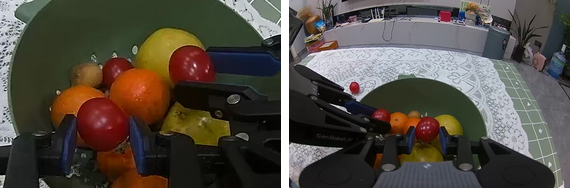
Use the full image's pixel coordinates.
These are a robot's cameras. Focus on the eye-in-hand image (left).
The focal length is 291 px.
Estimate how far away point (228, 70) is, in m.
0.18
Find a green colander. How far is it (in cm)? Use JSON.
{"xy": [66, 33], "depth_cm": 22.6}
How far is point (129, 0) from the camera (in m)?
0.24
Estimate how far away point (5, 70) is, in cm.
25.6
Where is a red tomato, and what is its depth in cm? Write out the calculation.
Location: (103, 123)
Edge pixels: (85, 101), (117, 144)
Apparent size = sqrt((117 - 85)**2 + (144 - 101)**2) = 54 px
Real size ~ 2.9 cm
Distance = focal length * real size / apparent size = 291 * 2.9 / 54 = 15.6 cm
